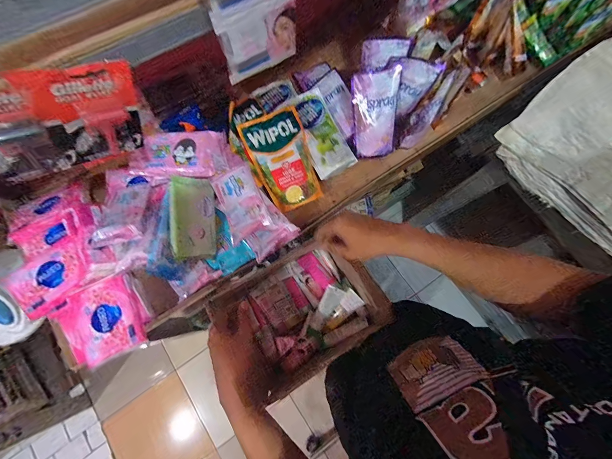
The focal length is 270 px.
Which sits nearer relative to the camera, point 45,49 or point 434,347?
point 45,49

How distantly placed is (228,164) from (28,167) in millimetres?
351

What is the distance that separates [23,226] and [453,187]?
1.191m

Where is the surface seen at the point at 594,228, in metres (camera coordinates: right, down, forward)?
(0.677, -0.001, 0.631)

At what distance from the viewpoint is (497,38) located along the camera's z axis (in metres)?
0.715

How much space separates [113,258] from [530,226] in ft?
3.504

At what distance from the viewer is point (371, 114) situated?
63.2 cm

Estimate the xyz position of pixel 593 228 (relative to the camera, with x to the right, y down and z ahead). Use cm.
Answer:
(67.6, -0.3, 63.3)

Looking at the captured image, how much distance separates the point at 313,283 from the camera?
2.730 ft

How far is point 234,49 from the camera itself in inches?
13.52

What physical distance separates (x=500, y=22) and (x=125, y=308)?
1.117m

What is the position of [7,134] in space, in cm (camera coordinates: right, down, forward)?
(-32.8, -10.4, 29.5)

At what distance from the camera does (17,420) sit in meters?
0.956

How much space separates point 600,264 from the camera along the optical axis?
648 mm

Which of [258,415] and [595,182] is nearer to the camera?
[258,415]

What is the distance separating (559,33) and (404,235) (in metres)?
0.894

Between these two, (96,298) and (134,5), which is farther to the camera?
(96,298)

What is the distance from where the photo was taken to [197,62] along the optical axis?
64.6cm

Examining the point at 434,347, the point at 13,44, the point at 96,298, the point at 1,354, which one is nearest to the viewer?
the point at 13,44

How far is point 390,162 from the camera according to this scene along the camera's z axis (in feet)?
2.288

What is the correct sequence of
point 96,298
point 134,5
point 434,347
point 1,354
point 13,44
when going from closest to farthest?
point 13,44
point 134,5
point 434,347
point 96,298
point 1,354

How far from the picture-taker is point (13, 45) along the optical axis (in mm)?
245

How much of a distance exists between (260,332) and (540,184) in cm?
86.1
